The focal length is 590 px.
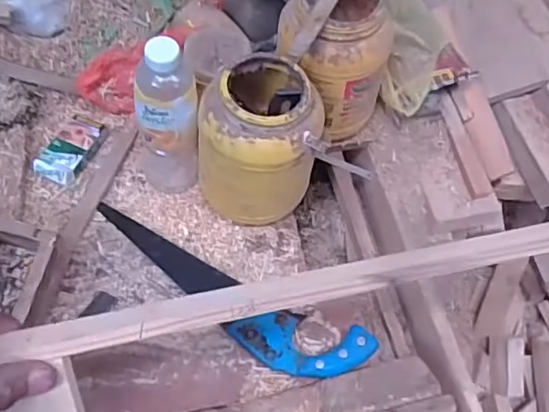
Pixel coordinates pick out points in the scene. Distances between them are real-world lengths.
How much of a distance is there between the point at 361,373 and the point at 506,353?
0.580 metres

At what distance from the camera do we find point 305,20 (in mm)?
737

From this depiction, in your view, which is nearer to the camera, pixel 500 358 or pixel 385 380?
pixel 385 380

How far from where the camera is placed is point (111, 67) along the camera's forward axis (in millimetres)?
856

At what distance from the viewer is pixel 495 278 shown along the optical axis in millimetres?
1196

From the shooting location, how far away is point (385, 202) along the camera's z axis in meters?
0.905

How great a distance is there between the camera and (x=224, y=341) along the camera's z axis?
2.457 feet

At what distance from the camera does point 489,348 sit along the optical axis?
47.34 inches

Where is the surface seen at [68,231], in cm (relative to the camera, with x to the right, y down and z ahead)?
(-28.4, 3.5, 81.3)

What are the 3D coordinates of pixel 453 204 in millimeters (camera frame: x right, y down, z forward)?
(265, -2, 875)

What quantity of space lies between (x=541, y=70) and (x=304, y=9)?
440 millimetres

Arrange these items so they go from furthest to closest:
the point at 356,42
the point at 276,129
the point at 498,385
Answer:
the point at 498,385 > the point at 356,42 > the point at 276,129

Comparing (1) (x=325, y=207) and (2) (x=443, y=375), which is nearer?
(2) (x=443, y=375)

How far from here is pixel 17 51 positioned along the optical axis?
0.898 metres

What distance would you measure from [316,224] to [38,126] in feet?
1.537

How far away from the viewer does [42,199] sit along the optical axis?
82.7cm

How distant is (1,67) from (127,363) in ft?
1.545

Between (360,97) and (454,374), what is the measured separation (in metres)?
0.390

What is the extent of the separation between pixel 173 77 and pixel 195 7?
0.941 feet

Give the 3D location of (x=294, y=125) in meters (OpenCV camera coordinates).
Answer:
(0.023, -0.093, 0.681)

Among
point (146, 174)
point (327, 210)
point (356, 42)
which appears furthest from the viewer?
point (327, 210)

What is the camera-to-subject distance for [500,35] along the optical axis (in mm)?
975

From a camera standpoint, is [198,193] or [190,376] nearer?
[190,376]
